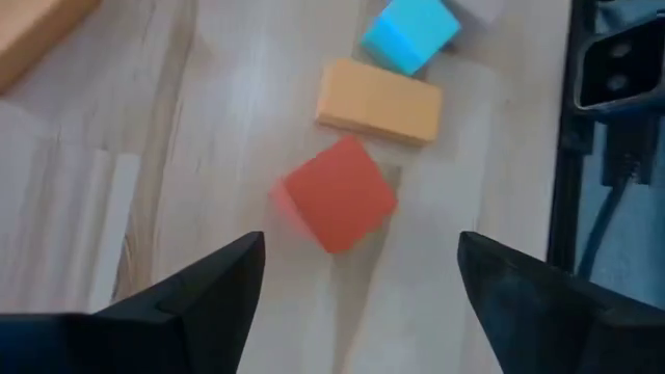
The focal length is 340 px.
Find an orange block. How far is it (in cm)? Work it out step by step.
Position in the image: (379, 101)
Opposite edges: (320, 88), (440, 116)
Span in the image = √((440 − 320)² + (116 − 88)²) = 123 px
Actual span ≈ 6.1 cm
Distance = focal length × actual span / span in the image = 340 × 6.1 / 123 = 16.9 cm
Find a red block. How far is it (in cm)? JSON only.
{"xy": [338, 194], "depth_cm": 10.7}
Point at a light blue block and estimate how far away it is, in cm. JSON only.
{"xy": [409, 30], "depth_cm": 14.9}
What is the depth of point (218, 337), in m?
0.073
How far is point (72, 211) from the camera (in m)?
0.139
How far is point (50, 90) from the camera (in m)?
0.138
